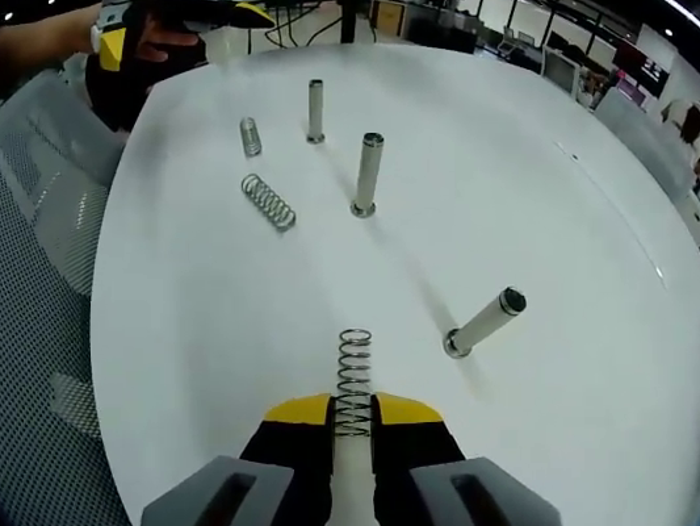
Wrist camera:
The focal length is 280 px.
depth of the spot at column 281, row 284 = 6 inches.
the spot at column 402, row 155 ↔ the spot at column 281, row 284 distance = 6 inches.
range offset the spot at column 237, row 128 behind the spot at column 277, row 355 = 5 inches.
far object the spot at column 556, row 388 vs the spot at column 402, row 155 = The spot at column 402, row 155.
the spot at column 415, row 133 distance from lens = 10 inches.
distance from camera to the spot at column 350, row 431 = 4 inches.
